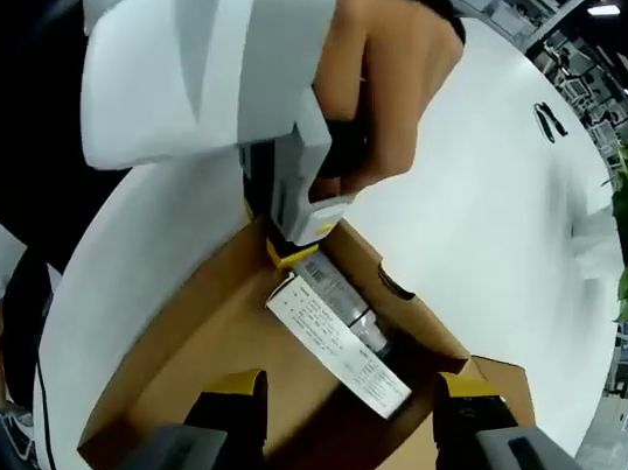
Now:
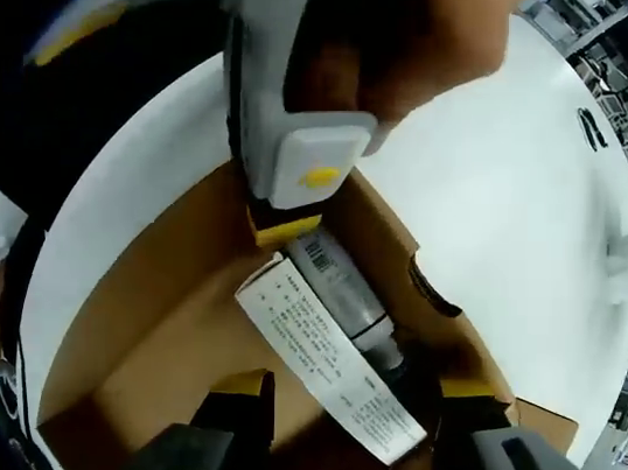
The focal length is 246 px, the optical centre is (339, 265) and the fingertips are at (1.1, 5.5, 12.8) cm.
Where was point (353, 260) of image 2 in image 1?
[340, 272]
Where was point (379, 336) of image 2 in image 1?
[367, 324]
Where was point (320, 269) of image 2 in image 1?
[318, 280]
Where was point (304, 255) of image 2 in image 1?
[305, 272]
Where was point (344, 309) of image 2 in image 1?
[339, 306]
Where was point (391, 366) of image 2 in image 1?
[379, 347]
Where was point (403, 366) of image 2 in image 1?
[387, 347]
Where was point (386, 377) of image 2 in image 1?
[377, 356]
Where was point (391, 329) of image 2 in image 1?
[374, 318]
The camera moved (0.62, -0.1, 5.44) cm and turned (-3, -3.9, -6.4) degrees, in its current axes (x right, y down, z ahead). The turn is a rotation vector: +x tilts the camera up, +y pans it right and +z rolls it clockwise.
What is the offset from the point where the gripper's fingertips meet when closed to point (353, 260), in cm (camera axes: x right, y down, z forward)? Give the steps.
In image 1: (340, 272)
Lens distortion: small
Corrected for the turn = (340, 272) rotated by (3, 3.9, 6.4) degrees = (357, 260)
Parallax in x = 357 - 353 = 4 px, too small to triangulate
Depth ≈ 13.7 cm
Right of the camera = (x - centre x) × depth / focal length = (353 - 339) × 13.7 / 246 = 0.8 cm
Down from the camera = (y - centre y) × depth / focal length = (260 - 265) × 13.7 / 246 = -0.3 cm
Offset = (right, down, depth) - fingertips = (0.8, -0.3, 13.7) - (1.1, 5.5, 12.8) = (-0.3, -5.8, 0.9) cm
If I closed now, would that point be between the fingertips? no
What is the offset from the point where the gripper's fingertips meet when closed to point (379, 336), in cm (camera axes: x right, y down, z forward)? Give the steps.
In image 1: (367, 324)
Lens distortion: small
Corrected for the turn = (367, 324) rotated by (3, 3.9, 6.4) degrees = (378, 315)
Parallax in y = 315 - 336 = -21 px
Pixels from centre = 315 - 265 = 50 px
Depth = (focal length × move down - pixels from centre × move ahead) / parallax = (246 × (-0.1) - 50 × 5.44) / (-21) = (-24.6 - 272) / (-21) = -296.6 / (-21) = 14.1 cm
Right of the camera ≈ 2.4 cm
Down from the camera ≈ 4.3 cm
Offset = (right, down, depth) - fingertips = (2.4, 4.3, 14.1) - (1.1, 5.5, 12.8) = (1.3, -1.2, 1.3) cm
If I closed now, would that point be between the fingertips? maybe
